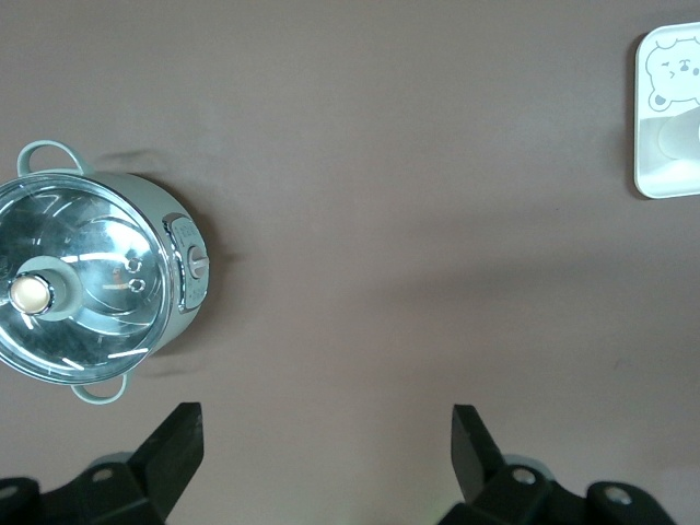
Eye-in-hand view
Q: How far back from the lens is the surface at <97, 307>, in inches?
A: 19.6 inches
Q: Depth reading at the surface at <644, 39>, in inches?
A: 21.6 inches
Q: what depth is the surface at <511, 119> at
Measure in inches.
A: 22.5 inches
